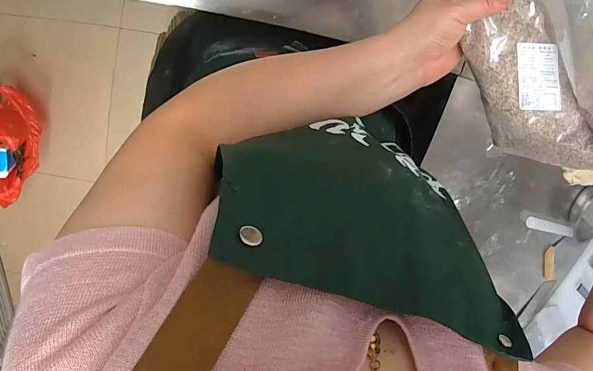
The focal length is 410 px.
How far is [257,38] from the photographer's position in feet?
1.710

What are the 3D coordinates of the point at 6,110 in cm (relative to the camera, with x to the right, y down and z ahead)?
(-90.2, -21.7, 101.3)

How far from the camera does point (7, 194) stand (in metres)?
1.124

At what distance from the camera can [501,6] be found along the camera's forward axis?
0.952 ft

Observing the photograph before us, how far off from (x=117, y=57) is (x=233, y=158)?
1.176 metres

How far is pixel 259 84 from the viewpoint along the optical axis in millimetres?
314

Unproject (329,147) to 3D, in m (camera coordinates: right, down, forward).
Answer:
(0.022, -0.025, 0.269)

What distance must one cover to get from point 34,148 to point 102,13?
48.6 centimetres

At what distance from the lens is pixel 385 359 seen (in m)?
0.211

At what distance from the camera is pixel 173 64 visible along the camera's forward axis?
1.849ft

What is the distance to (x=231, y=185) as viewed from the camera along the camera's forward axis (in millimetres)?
217

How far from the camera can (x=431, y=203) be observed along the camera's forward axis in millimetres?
277

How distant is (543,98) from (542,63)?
3.2 centimetres

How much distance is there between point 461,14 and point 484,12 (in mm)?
22

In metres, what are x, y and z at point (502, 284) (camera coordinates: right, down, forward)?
(0.576, 0.285, 1.006)

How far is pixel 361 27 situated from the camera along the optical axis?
515 millimetres

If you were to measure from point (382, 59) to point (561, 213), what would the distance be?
2.948 ft
